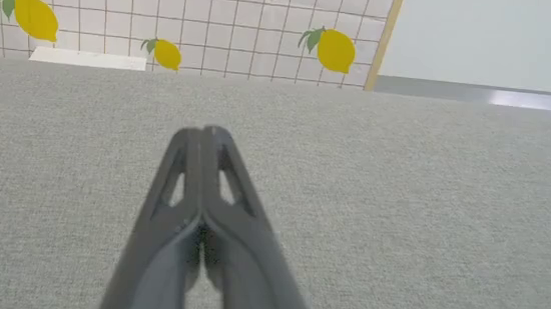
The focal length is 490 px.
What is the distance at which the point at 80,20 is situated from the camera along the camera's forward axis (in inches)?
33.96

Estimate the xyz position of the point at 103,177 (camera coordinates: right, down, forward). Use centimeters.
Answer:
(-10.7, 1.5, 29.5)

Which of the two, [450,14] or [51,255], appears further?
[450,14]

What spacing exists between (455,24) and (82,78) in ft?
3.328

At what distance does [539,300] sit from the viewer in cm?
29.9

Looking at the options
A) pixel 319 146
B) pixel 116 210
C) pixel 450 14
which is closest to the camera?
pixel 116 210

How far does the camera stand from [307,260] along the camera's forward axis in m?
0.280

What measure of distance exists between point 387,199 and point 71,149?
0.211 meters

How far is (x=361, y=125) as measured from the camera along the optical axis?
427mm

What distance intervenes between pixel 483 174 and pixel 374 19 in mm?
638

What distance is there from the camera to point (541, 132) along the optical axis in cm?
49.4

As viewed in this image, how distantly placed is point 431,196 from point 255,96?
167 millimetres

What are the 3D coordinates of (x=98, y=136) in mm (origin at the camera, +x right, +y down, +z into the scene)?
(-123, -12, 328)

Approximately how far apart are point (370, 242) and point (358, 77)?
0.772 m

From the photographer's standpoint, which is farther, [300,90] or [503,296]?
[300,90]

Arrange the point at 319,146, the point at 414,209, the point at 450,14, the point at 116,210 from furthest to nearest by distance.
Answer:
the point at 450,14
the point at 319,146
the point at 414,209
the point at 116,210

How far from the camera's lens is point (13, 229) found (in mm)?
246

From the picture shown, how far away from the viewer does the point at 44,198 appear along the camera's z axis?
0.268 m

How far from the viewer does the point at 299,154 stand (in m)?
0.365

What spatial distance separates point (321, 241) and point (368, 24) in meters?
0.760

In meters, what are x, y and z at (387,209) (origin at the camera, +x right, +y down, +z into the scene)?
(0.068, 0.034, 0.333)

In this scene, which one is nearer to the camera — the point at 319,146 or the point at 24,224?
the point at 24,224

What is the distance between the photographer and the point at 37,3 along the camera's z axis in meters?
0.828
